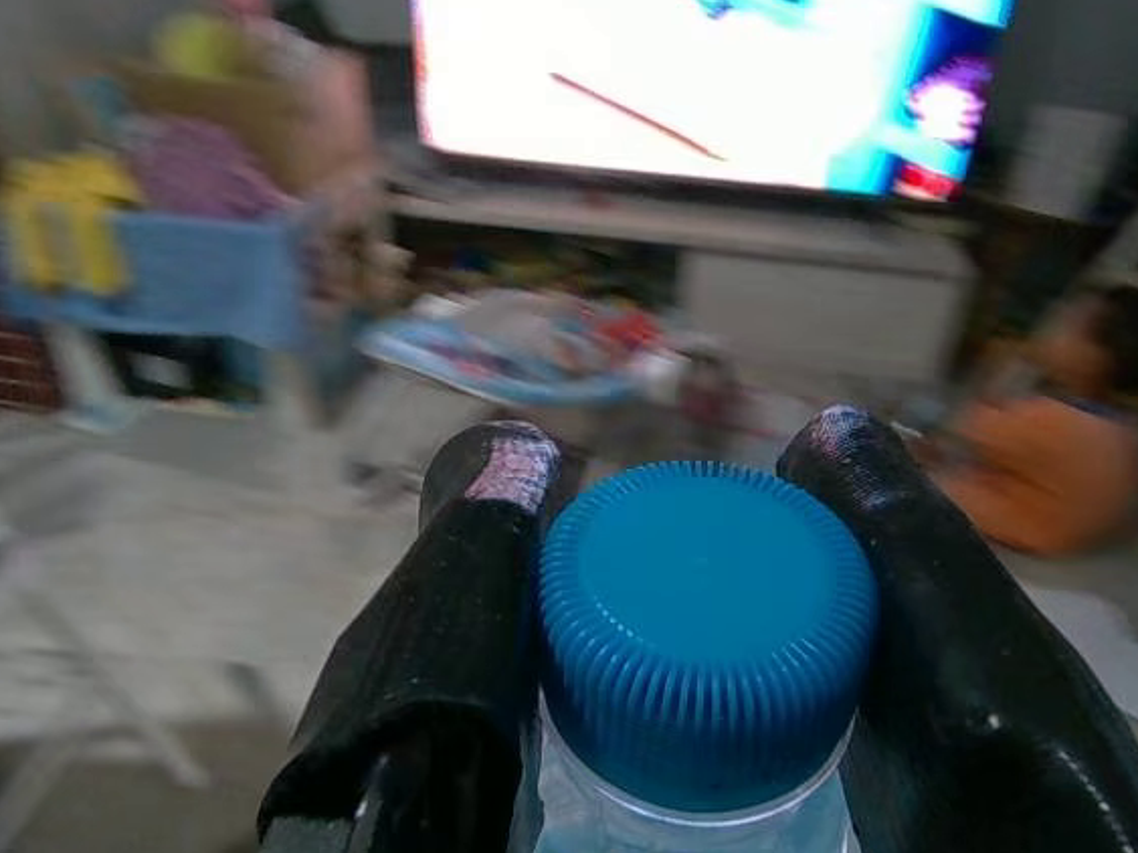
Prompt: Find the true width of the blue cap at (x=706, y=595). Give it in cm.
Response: 2.6

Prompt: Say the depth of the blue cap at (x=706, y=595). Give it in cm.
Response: 6.4

